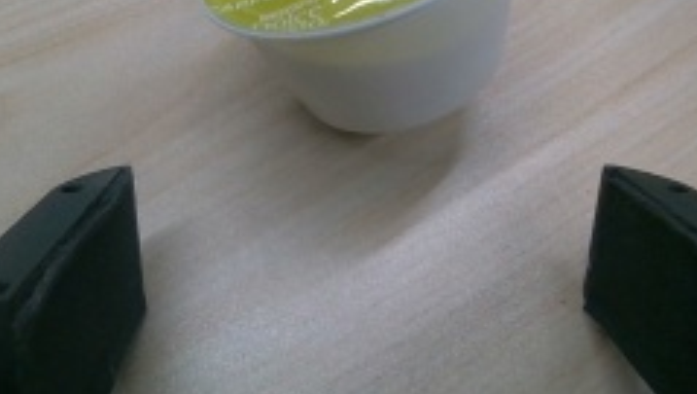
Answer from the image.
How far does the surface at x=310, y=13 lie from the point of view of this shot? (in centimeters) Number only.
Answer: 9.1
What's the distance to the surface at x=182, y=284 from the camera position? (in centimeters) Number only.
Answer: 10.6
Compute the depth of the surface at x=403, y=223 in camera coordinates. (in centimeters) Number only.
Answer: 11.4
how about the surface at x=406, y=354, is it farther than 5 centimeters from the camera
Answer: Yep
